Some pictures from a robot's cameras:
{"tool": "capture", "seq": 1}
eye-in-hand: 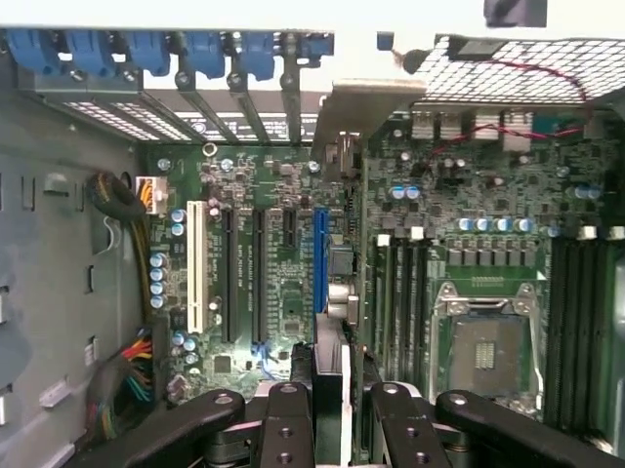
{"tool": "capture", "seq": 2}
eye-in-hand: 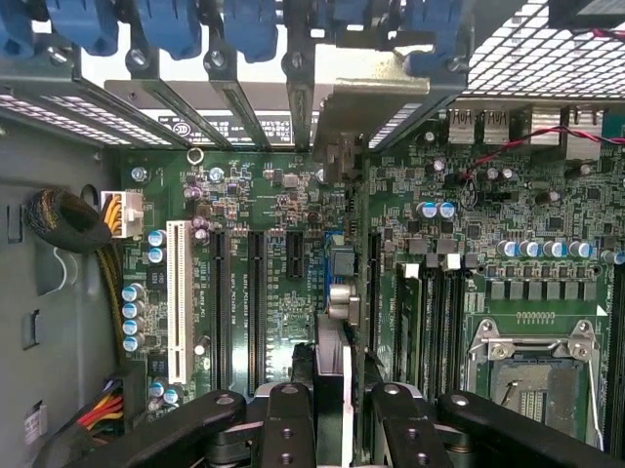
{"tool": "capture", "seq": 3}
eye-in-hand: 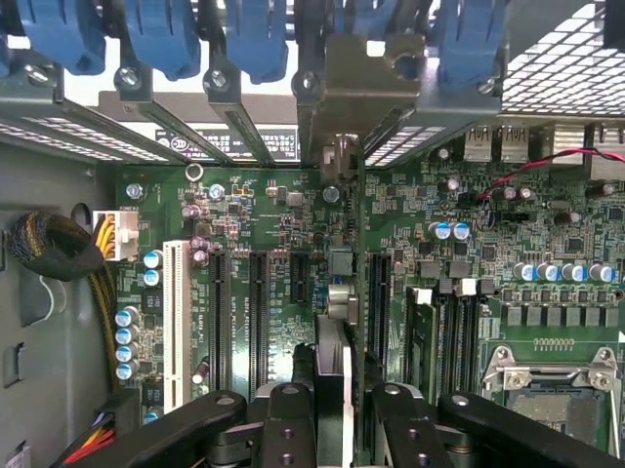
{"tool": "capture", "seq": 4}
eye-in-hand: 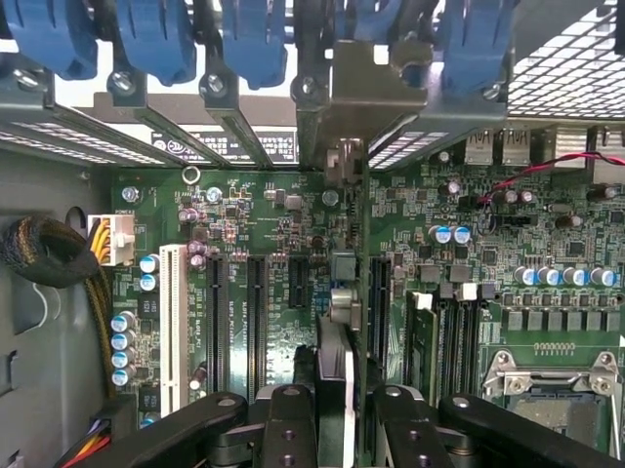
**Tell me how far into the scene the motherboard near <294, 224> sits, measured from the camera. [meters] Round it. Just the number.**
0.19

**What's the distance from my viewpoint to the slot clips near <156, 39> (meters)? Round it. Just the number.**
0.07

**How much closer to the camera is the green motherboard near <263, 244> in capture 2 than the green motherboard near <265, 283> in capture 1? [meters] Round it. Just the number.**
0.05

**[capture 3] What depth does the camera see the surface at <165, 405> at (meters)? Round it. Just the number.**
0.19

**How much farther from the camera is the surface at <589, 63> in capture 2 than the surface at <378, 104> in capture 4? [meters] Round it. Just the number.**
0.05

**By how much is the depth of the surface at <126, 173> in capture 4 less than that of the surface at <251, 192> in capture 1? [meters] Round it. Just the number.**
0.07

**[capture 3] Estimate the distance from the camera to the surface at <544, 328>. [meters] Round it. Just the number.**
0.20

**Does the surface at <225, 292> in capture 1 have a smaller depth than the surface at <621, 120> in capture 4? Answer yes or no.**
No.

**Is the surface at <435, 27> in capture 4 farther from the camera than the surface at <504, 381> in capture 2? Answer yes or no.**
No.

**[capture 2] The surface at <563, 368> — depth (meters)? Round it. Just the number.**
0.21

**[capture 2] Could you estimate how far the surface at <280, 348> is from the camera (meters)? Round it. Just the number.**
0.21

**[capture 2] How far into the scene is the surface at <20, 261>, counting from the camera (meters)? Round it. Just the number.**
0.15

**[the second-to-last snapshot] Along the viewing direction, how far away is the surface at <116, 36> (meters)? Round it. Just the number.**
0.08

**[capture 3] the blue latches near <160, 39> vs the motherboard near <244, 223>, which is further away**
motherboard

